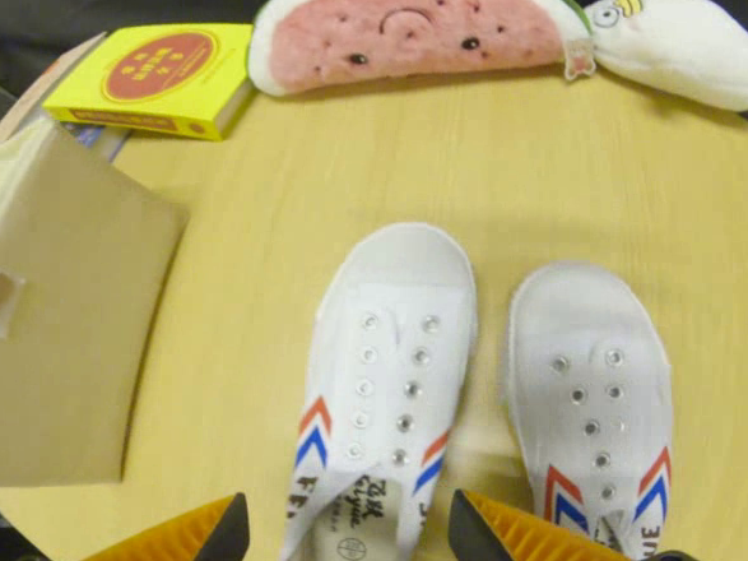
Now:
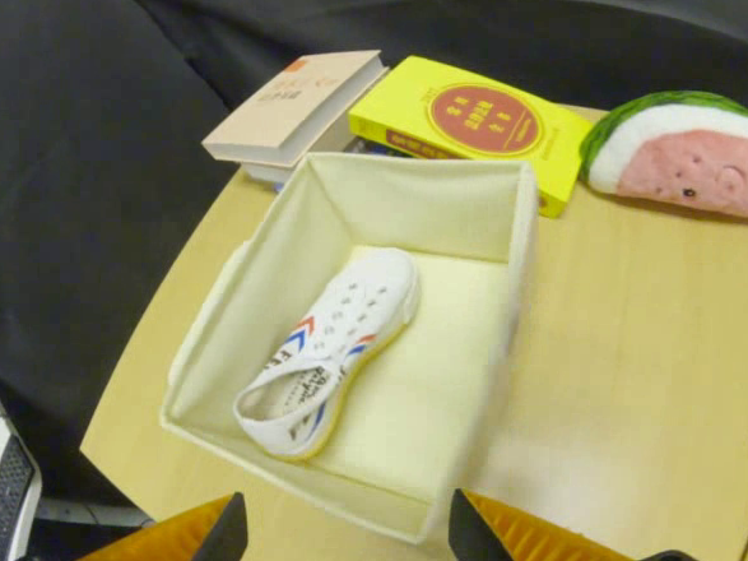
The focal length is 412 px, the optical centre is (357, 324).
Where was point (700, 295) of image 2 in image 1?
[396, 182]
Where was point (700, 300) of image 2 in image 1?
[394, 188]
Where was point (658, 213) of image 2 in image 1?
[352, 98]
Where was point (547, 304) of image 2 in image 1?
[191, 238]
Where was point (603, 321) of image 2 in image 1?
[244, 244]
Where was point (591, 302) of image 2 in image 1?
[236, 224]
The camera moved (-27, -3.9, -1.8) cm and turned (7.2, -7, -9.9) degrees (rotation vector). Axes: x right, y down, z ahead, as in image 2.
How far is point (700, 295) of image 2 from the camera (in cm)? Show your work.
In image 1: (396, 182)
Lens distortion: too large to triangulate
Depth by eye ≈ 30.8 cm
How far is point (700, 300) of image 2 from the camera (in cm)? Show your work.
In image 1: (394, 188)
Lens distortion: too large to triangulate
Depth by eye ≈ 30.5 cm
